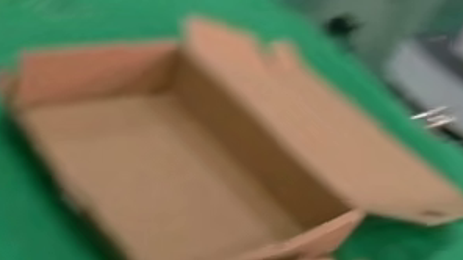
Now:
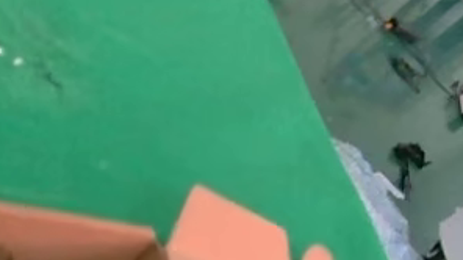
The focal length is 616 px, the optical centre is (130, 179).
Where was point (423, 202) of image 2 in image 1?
[372, 53]
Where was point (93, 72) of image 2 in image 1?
out of view
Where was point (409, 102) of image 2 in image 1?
out of view
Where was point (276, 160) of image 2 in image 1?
[228, 9]
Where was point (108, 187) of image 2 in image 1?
hidden
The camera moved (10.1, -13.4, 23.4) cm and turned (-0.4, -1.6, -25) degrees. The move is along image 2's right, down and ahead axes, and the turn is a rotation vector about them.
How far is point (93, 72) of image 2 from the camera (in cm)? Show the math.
In image 1: out of view, so can't triangulate
Estimated depth ≈ 50.8 cm
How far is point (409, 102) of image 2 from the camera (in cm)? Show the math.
In image 1: out of view, so can't triangulate
Estimated depth ≈ 321.7 cm
